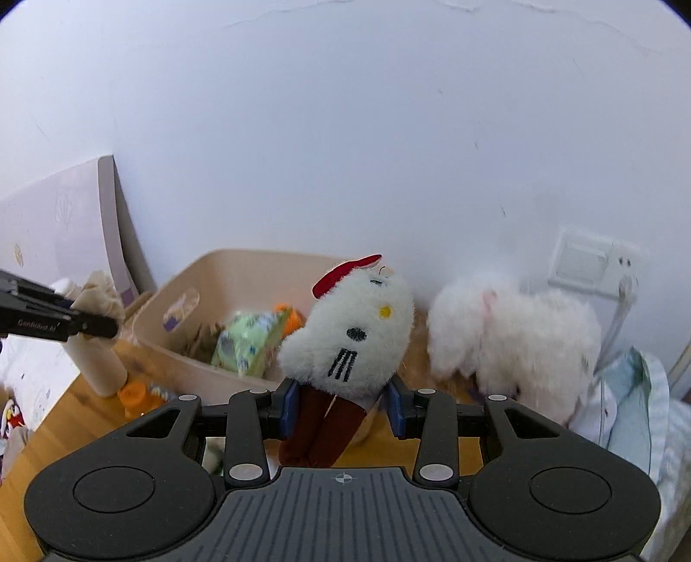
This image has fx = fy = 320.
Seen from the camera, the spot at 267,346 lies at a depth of 0.356 m.
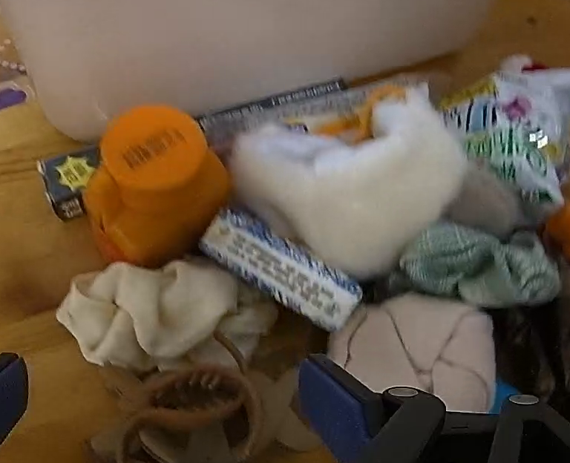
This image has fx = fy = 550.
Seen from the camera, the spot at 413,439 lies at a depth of 0.086 m.
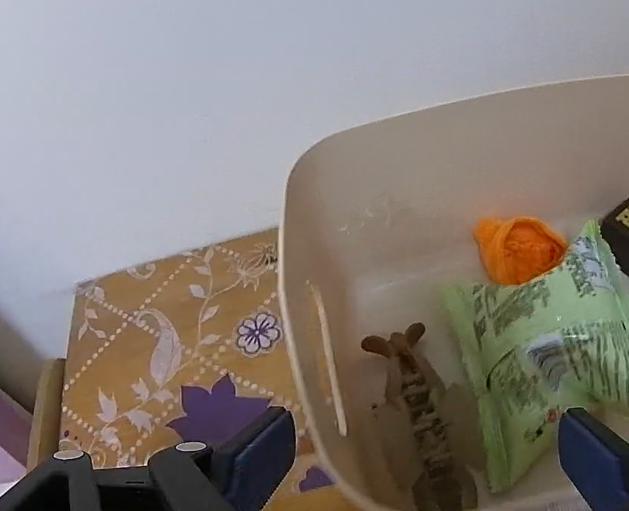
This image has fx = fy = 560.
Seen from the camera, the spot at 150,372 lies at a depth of 0.355 m.
